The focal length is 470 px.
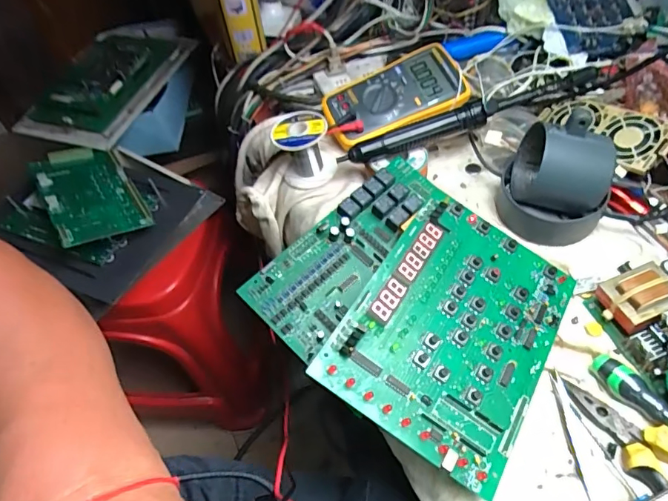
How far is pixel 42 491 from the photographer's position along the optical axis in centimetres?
18.3

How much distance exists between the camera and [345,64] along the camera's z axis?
67.5 cm

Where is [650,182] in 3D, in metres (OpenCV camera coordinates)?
(0.344, -0.074, 0.491)

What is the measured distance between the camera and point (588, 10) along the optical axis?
0.584m

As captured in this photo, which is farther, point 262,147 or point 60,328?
point 262,147

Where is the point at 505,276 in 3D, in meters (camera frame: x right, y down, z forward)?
(0.154, 0.024, 0.413)

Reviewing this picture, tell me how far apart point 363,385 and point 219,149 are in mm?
720

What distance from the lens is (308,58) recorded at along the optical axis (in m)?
0.675

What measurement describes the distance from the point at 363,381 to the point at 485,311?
123 mm

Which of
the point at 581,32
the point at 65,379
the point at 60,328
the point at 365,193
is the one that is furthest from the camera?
the point at 581,32

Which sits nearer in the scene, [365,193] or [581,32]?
[365,193]

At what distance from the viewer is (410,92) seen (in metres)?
0.577

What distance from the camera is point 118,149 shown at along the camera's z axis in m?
0.830

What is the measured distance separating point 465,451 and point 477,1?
61.6 centimetres

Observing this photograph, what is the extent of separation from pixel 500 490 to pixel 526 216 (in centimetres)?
25.8

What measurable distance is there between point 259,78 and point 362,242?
350mm

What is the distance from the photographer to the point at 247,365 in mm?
927

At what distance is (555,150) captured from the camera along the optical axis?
0.429m

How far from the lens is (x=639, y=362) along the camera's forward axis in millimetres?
389

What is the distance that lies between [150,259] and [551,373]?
0.564 m

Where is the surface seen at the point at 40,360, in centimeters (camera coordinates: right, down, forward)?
(-14.2, 5.4, 23.8)

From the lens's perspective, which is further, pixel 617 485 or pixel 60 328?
pixel 617 485

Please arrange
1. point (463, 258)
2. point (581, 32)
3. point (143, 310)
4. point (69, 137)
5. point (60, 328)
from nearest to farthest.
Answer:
point (60, 328)
point (463, 258)
point (581, 32)
point (143, 310)
point (69, 137)
